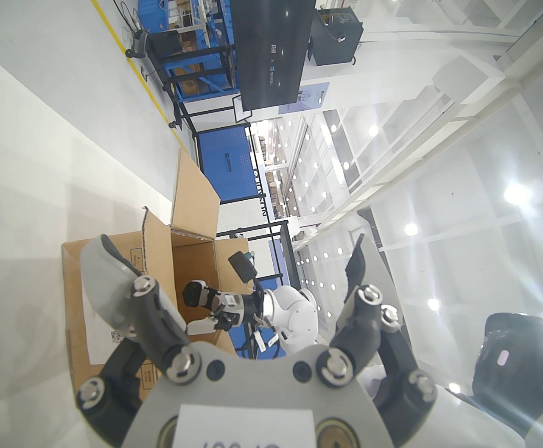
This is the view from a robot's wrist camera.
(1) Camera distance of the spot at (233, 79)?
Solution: 2.59 metres
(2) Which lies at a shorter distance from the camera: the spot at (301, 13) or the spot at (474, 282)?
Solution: the spot at (301, 13)
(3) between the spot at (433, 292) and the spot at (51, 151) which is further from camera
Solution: the spot at (433, 292)
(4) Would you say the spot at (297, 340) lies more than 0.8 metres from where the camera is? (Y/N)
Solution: N
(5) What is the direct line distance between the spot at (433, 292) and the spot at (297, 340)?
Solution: 5.22 metres
